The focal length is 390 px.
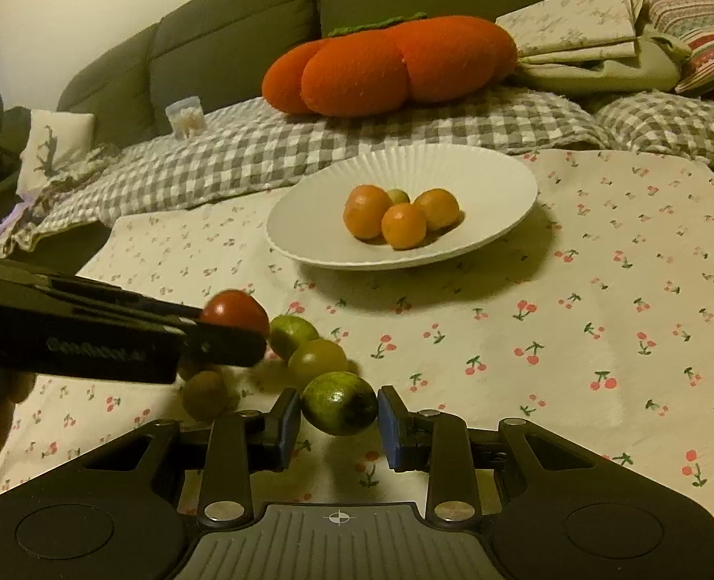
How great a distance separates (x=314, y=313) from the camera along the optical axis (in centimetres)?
26.4

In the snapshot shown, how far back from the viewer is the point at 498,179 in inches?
11.82

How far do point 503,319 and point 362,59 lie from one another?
333 mm

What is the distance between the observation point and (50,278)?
140mm

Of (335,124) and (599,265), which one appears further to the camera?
(335,124)

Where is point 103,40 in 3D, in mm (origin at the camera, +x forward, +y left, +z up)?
(1057, 970, 987)

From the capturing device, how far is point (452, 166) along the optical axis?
342mm

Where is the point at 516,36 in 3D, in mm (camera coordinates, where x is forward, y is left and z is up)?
(536, -280, 442)

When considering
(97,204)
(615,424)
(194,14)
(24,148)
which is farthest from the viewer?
(24,148)

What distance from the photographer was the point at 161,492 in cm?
6.2

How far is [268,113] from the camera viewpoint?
60.6cm

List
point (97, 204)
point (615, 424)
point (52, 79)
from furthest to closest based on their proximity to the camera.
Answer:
point (52, 79), point (97, 204), point (615, 424)

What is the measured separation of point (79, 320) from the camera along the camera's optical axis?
0.307 feet

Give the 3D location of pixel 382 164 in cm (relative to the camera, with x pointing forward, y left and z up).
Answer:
(37.2, -2.5, 12.3)

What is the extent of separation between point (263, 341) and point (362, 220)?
0.498 ft

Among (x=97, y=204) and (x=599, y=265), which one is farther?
(x=97, y=204)

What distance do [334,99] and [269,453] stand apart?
1.355ft

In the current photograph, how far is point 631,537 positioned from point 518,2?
95.0 cm

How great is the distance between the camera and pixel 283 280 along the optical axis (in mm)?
303

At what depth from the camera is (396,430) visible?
0.098 m

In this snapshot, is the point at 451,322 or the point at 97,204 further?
the point at 97,204

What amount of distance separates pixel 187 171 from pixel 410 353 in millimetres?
443

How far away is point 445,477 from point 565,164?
0.361 meters
